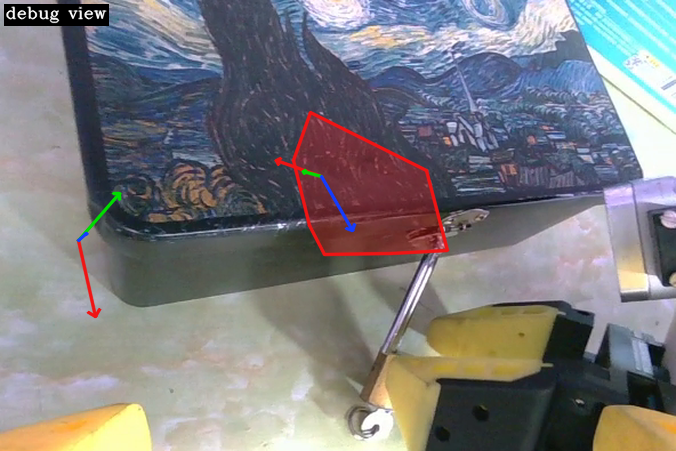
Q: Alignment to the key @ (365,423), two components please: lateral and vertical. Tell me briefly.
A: It needs 0.1 in to the left and 3.7 in down.
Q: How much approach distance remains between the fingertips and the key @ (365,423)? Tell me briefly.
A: Around 3.0 in forward.
